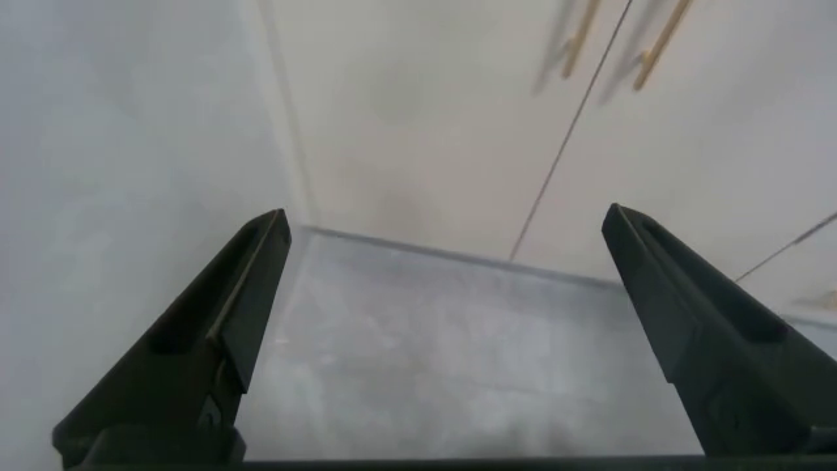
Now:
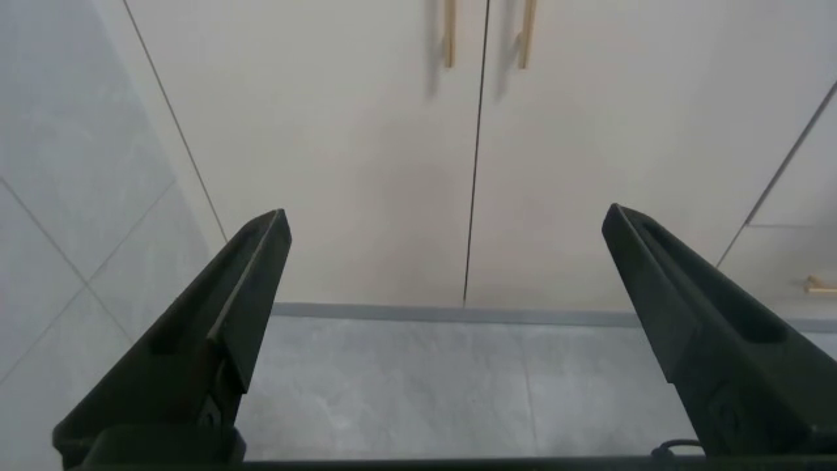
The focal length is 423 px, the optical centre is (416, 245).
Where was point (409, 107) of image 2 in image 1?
[513, 96]
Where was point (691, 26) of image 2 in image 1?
[818, 72]
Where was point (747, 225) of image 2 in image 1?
[794, 242]
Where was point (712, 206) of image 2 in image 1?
[768, 222]
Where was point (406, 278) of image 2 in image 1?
[464, 230]
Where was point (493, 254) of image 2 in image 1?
[551, 225]
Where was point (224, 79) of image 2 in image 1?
[338, 41]
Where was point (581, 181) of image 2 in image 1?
[654, 183]
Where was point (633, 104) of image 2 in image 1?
[730, 129]
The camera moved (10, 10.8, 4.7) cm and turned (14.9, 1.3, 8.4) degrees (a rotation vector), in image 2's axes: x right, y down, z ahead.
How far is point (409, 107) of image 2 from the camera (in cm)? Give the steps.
Same point in image 1: (513, 96)
Lens distortion: small
Corrected for the turn = (513, 96) rotated by (-14.9, -1.3, -8.4) degrees = (484, 201)
Disparity in y = 201 - 107 = 94 px
Pixels from centre = 201 - 245 = -44 px
Depth = (focal length · move down - pixels from centre · move ahead) / disparity = (423 · 10.8 - (-44) · 4.7) / 94 = (4568.4 - (-206.8)) / 94 = 4775.2 / 94 = 50.8 cm
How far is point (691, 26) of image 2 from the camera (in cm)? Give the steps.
Same point in image 1: (818, 72)
Lens distortion: too large to triangulate
Estimated depth ≈ 43.4 cm
